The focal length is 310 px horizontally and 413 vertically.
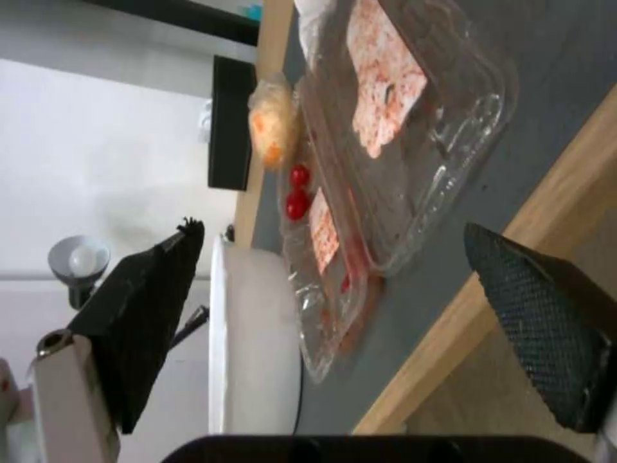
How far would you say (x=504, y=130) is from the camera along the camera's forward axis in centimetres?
14.3

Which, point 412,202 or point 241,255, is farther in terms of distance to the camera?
point 241,255

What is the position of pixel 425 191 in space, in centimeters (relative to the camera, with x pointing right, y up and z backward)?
(7.0, 1.6, -18.9)

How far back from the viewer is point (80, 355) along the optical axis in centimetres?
6.7

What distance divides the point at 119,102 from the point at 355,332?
2.421ft

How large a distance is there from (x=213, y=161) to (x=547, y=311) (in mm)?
718

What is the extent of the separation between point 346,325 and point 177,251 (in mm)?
159

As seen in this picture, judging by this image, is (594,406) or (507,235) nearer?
(594,406)

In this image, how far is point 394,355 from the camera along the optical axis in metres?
0.22

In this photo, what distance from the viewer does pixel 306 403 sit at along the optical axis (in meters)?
0.37

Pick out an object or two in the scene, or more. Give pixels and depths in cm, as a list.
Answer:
- tray [398,160]: 21.1 cm

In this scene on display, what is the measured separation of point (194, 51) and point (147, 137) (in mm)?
235

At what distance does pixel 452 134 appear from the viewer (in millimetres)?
170

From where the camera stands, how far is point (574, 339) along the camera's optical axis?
74mm

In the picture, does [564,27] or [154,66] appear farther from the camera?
[154,66]

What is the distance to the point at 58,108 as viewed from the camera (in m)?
0.72

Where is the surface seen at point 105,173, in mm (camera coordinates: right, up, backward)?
(-544, 108, -831)

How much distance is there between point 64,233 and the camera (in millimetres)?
906
